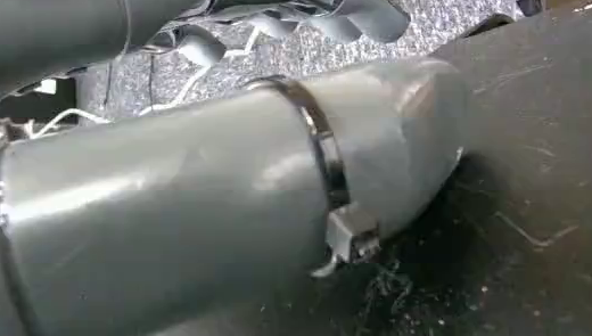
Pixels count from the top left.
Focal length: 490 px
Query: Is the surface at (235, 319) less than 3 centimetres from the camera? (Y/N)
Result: N
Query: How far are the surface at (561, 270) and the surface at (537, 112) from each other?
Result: Somewhere around 3.6 centimetres.
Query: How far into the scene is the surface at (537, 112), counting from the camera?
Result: Close to 7.5 centimetres.
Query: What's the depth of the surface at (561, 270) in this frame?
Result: Roughly 4.7 centimetres.
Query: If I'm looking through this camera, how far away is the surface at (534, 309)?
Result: Estimated at 4.5 centimetres.
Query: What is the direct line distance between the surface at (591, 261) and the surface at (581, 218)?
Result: Approximately 0.6 centimetres.
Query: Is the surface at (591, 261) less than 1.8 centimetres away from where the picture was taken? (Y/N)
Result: N
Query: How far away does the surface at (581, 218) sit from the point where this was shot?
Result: Depth: 5.0 centimetres.
